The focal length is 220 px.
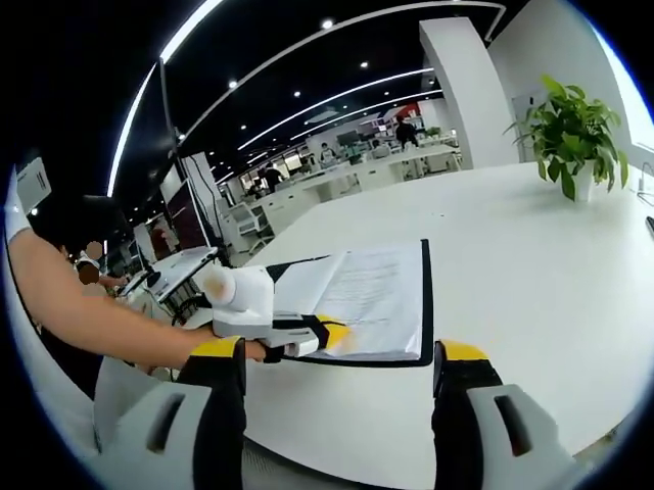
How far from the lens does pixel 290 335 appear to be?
9.36 inches

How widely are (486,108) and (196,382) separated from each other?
3.115m

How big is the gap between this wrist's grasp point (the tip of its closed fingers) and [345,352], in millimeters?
154

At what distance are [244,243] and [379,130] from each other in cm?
406.9

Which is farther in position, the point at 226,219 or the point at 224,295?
the point at 226,219

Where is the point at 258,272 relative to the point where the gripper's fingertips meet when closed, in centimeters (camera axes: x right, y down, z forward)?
(-8.4, -3.8, 8.6)

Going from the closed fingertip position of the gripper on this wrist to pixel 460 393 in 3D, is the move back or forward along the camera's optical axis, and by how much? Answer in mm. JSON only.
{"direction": "back", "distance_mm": 44}

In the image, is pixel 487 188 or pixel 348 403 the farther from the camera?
pixel 487 188

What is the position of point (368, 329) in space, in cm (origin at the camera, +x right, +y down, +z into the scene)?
(4.5, 11.1, 28.3)

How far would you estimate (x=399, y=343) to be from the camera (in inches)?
9.36

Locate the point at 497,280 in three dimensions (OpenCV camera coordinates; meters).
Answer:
(0.255, 0.049, 0.269)

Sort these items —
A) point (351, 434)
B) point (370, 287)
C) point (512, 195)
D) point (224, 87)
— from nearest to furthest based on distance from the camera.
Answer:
point (351, 434)
point (370, 287)
point (512, 195)
point (224, 87)

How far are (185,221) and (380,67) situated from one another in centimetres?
519.6

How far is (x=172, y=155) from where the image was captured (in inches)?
15.36

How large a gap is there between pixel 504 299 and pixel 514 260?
0.337 feet

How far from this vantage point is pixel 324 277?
468mm

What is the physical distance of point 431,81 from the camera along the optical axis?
4.454 m

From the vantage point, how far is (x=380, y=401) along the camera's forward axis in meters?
0.192

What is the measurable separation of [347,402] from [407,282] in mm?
216

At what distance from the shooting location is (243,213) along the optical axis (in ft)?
10.651

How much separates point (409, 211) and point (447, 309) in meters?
0.455

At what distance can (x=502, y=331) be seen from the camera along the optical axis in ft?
0.638

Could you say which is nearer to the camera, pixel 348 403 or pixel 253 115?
pixel 348 403

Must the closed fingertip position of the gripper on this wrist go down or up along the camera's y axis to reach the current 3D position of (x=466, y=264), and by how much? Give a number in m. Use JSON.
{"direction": "up", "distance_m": 0.034}

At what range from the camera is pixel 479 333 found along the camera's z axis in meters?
0.211

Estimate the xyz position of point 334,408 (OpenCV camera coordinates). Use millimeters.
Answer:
(-1, 185, 201)

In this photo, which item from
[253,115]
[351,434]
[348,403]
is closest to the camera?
[351,434]
